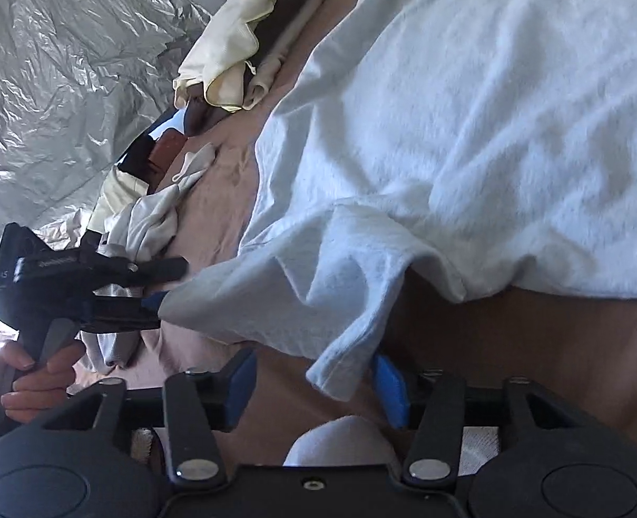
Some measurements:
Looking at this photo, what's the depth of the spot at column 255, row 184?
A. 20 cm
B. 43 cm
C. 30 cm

B. 43 cm

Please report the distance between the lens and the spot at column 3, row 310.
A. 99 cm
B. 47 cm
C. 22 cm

C. 22 cm

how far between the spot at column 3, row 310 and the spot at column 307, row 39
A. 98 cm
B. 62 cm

B. 62 cm

